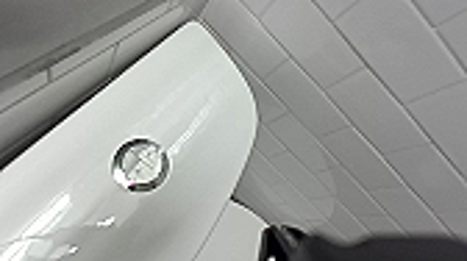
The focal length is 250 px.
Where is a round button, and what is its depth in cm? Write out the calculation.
Location: (140, 165)
Edge pixels: (112, 163), (168, 163)
Size in pixels = 168 - 112 = 56 px
Real size ~ 5.7 cm
Depth = focal length * real size / size in pixels = 250 * 5.7 / 56 = 25.4 cm
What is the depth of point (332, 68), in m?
0.368
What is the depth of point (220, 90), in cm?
35.3
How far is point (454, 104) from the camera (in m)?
0.315
